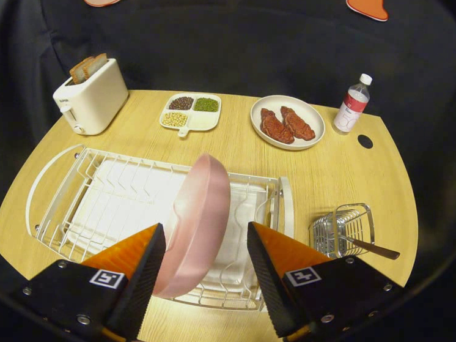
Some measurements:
Before I do anything, I need to know how wide the white divided dish at <191, 112> is. 152 millimeters
dist the white divided dish at <191, 112> to the desk at <334, 179>? 385 millimeters
Which has the lower depth value, the white toaster at <91, 96> or the white divided dish at <191, 112>? The white toaster
